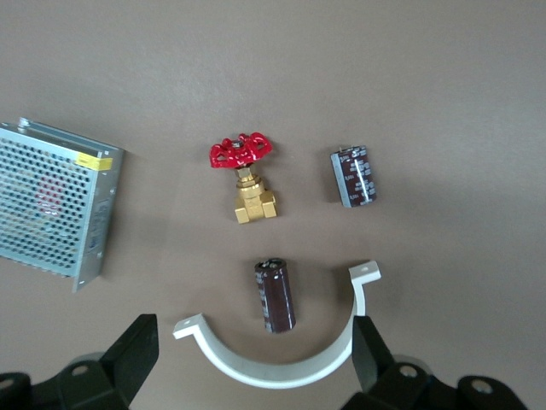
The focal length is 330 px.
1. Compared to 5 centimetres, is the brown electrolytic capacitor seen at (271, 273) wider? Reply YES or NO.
NO
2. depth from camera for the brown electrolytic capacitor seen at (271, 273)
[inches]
~11.5 inches
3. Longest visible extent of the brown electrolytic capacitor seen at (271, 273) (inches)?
~2.6 inches
